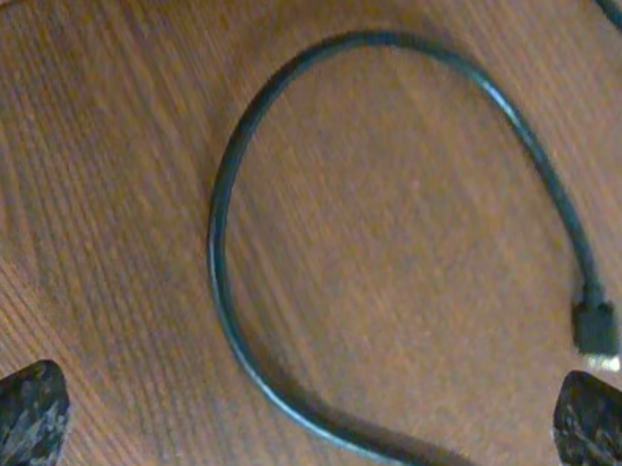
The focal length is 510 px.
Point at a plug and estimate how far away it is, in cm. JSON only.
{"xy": [596, 323], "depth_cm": 20.9}
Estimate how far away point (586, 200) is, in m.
0.220
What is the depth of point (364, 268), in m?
0.186
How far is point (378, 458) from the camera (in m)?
0.180
